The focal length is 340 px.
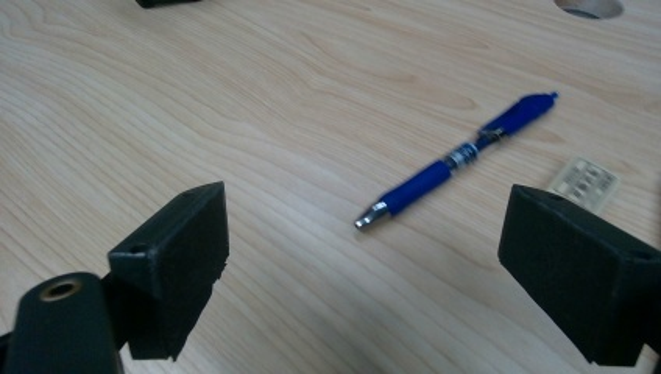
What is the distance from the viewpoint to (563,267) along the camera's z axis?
7.5 cm

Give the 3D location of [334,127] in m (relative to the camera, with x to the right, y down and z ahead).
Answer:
(0.003, -0.035, 0.198)

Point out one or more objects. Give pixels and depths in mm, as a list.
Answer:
- small pale card (585, 179): 155 mm
- blue pen (455, 158): 167 mm

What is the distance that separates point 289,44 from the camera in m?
0.25

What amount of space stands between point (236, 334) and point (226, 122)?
122 millimetres

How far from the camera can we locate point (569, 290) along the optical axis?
7.4 centimetres

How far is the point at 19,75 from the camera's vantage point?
0.24m

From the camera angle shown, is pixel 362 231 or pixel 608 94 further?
pixel 608 94

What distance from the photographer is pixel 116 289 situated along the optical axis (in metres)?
0.06

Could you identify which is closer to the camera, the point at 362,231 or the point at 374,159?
the point at 362,231

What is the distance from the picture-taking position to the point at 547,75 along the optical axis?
0.22 metres

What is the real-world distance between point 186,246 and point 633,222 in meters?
0.19

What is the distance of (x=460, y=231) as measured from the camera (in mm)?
156

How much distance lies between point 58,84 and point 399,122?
23.1cm

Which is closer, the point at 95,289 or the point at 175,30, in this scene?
the point at 95,289

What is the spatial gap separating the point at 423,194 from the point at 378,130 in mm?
52

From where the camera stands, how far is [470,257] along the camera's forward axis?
0.15 meters

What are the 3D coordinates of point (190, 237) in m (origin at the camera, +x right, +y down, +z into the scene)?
(-0.031, 0.011, 0.075)
